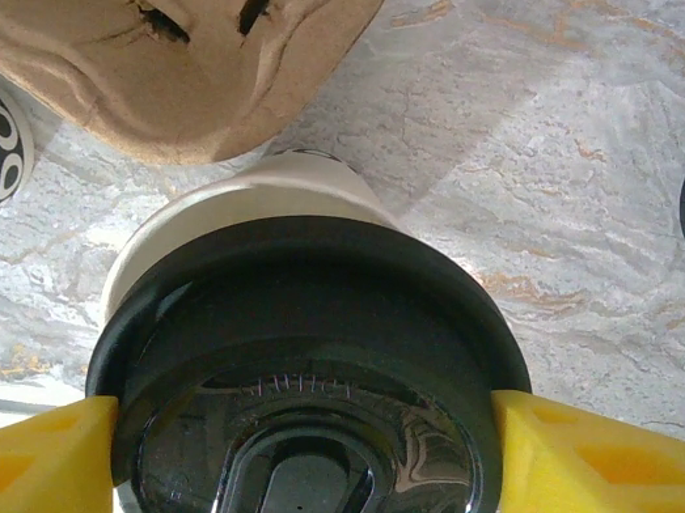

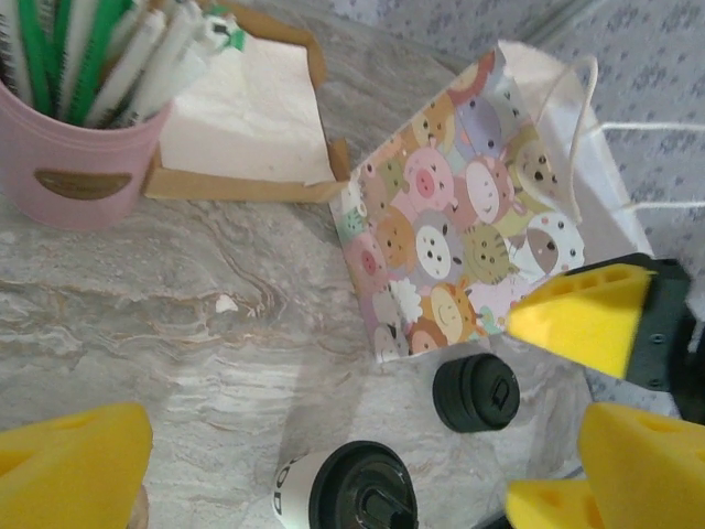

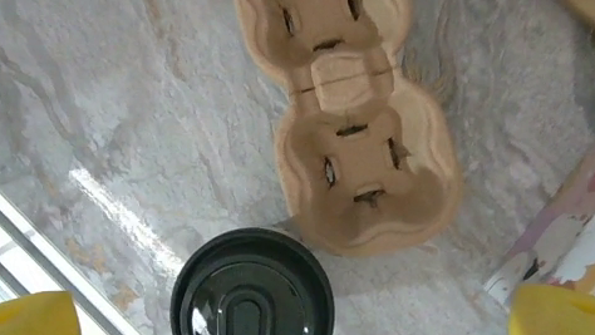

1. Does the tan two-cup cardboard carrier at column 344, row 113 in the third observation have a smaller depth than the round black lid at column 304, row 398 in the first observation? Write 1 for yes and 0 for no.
0
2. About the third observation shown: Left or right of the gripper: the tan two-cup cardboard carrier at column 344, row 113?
right
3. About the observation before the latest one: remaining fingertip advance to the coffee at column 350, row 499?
about 130 mm
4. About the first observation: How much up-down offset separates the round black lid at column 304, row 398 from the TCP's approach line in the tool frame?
up: 12 mm
